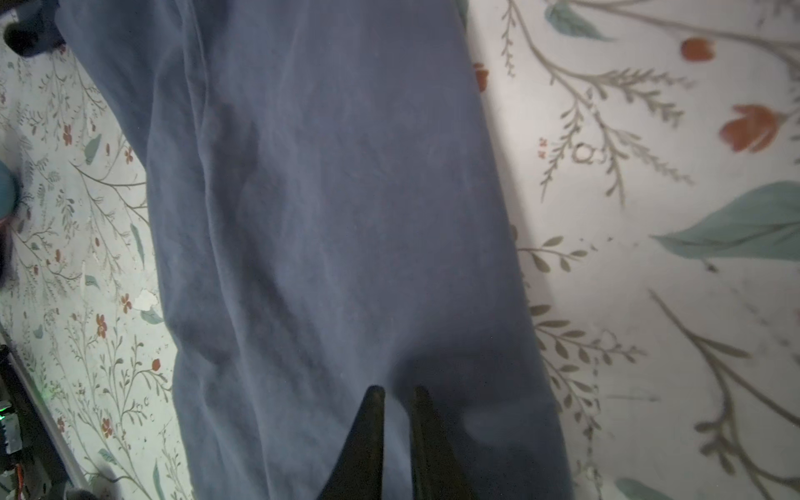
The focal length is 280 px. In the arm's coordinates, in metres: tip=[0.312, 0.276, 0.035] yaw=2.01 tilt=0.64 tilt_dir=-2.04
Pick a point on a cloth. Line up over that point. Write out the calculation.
Cloth: pixel (301, 117)
Where the gripper would land: (413, 386)
Gap right in the image: about -0.045 m
Gap up in the image: about 0.102 m
Image right, in the arm's axes = (cos(yaw), sin(yaw)) = (cos(2.01), sin(2.01)) = (-0.425, 0.905)
Image up, in the arm's axes = (-sin(yaw), cos(yaw)) = (-0.905, -0.425)
Move = gap right * image right + gap up * image up = -0.045 * (-0.425, 0.905) + 0.102 * (-0.905, -0.425) = (-0.073, -0.084) m
New position = tip + move = (0.312, 0.276) + (-0.073, -0.084) = (0.239, 0.192) m
Length of the move = sqrt((-0.073)^2 + (-0.084)^2) = 0.111 m
Lined up before moving (within 0.02 m)? 0.111 >= 0.02, so no
